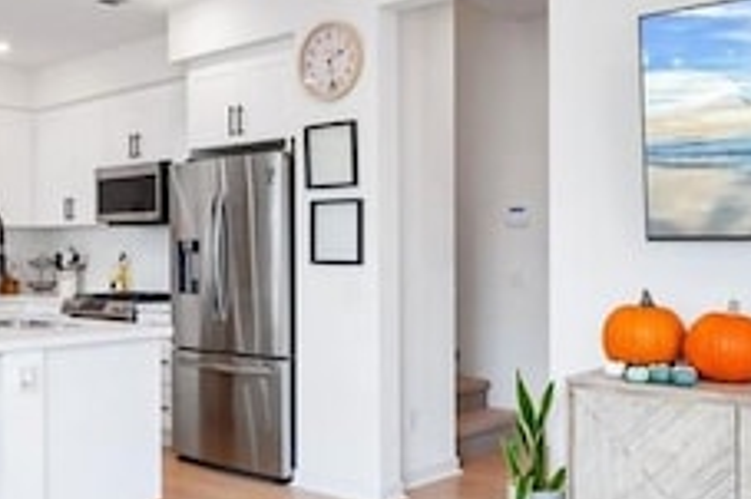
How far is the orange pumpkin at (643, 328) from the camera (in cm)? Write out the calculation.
Edges: (600, 328), (685, 328)
Actual size ≈ 31.1 cm
Size in pixels = 685 - 600 = 85 px
Focal length ≈ 910 px
Depth = focal length · actual size / size in pixels = 910 · 31.1 / 85 = 333.0 cm
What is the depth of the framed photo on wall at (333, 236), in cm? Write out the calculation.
Edges: (336, 197), (336, 266)
Actual size ≈ 37.4 cm
Size in pixels = 266 - 197 = 69 px
Depth = focal length · actual size / size in pixels = 910 · 37.4 / 69 = 493.2 cm
